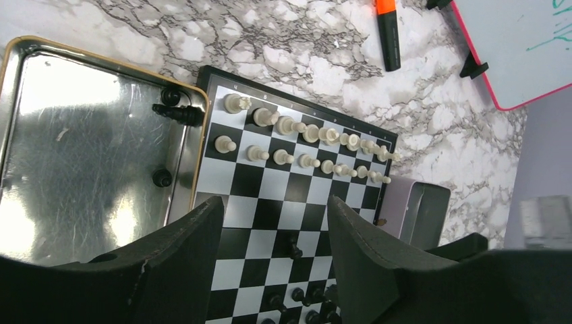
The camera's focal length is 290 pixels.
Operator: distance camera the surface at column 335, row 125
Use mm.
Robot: approx. 338 mm
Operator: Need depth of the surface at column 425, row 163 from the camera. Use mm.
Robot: approx. 487 mm
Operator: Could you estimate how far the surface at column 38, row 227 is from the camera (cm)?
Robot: approx. 21 cm
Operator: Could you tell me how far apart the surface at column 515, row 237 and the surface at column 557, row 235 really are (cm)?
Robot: approx. 77 cm
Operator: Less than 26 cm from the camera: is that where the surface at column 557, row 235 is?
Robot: yes
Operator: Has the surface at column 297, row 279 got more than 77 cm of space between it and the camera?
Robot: no
